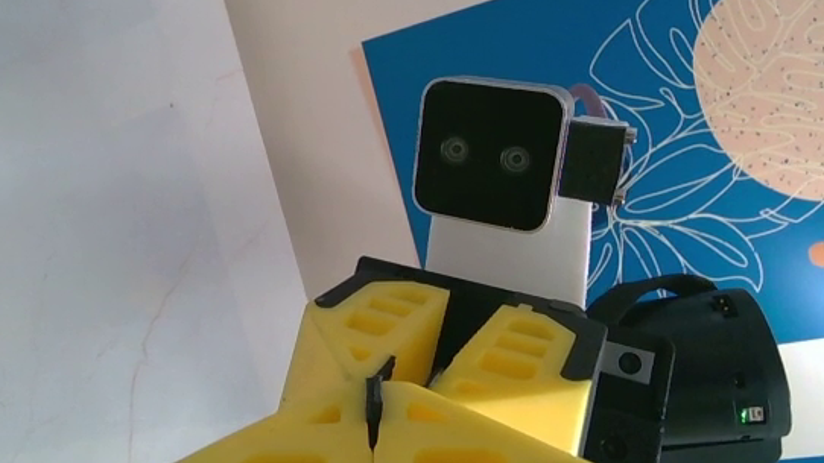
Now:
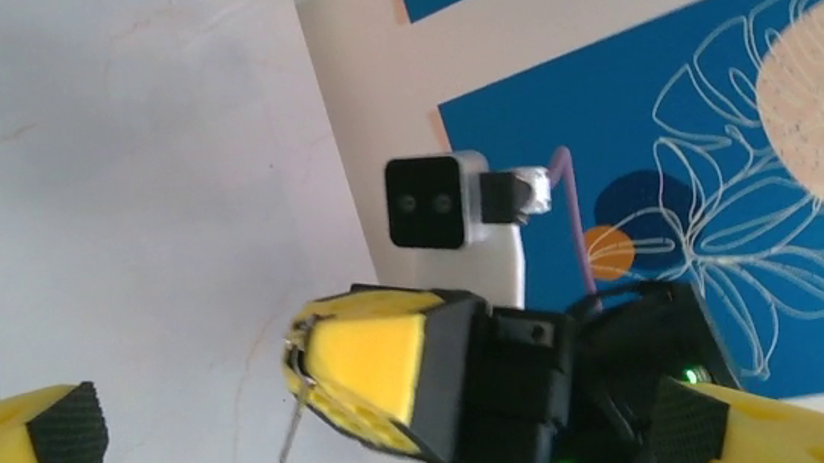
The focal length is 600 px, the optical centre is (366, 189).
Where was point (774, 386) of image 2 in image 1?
hidden
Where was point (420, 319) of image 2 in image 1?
moved
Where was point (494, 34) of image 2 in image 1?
out of view
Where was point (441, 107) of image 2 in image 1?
[366, 44]
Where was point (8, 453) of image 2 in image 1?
on the gripper
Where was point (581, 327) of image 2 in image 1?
moved
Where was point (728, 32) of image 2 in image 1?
out of view
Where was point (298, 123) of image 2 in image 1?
[202, 54]
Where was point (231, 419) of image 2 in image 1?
[123, 414]
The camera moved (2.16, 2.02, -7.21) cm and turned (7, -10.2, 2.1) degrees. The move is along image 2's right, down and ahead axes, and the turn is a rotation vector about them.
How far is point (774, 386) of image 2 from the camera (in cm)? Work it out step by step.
In image 1: hidden, so can't triangulate
Estimated depth ≈ 60.5 cm
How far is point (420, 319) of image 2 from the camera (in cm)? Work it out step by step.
In image 1: it moved, so can't triangulate
Estimated depth ≈ 19.7 cm
